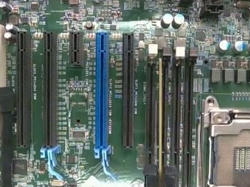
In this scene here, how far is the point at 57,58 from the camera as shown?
0.211 meters

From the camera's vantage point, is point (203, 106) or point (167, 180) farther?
point (203, 106)

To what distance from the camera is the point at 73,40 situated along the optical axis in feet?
0.658

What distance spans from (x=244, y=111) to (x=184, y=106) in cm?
5.0

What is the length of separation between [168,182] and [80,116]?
10.3 cm

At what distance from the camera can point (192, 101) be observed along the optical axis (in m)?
0.208

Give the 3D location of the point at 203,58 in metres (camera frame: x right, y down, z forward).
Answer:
(0.064, -0.028, 0.207)

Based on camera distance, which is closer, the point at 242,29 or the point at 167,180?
the point at 167,180

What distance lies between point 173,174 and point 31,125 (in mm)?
124

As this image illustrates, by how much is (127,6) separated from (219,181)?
0.529 feet

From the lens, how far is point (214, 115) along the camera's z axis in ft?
0.668

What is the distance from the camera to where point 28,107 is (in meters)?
0.209

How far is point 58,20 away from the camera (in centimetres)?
21.0

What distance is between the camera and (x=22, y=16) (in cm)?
21.0

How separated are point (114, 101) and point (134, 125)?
2.6cm

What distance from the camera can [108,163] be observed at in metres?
0.202

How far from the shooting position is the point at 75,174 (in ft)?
0.700

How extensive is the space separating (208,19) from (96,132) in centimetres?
12.7

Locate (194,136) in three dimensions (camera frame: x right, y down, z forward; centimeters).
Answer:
(5.7, 3.5, 20.8)

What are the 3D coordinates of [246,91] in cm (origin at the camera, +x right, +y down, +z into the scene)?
(10.0, -0.1, 20.6)
